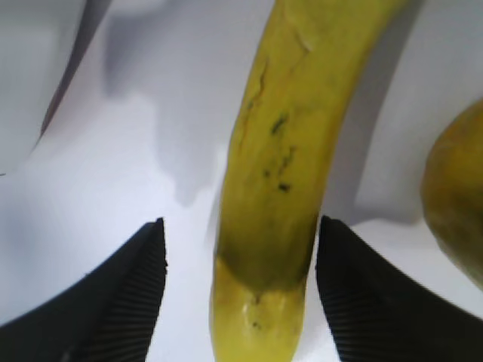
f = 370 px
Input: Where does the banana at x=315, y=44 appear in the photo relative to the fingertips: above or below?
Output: In the photo, the banana at x=315, y=44 is above the fingertips.
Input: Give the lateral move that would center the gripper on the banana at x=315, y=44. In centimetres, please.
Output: The lateral move that lines the hand up with the banana at x=315, y=44 is 2.1 cm to the right.
